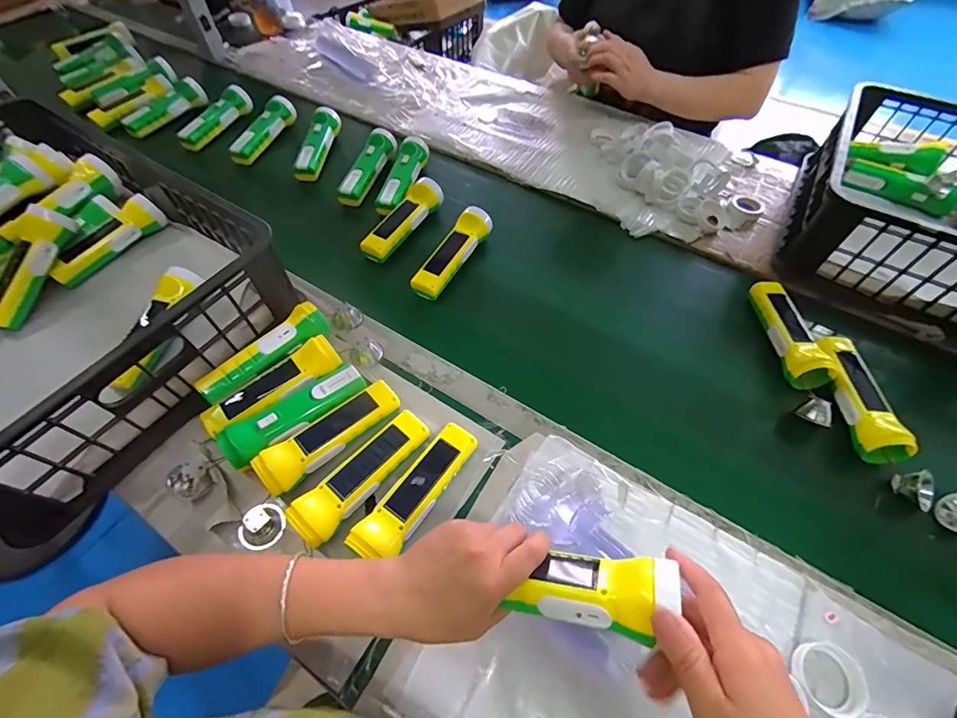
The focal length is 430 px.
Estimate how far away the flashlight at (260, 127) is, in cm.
85.0
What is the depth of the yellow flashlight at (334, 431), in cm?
48.0
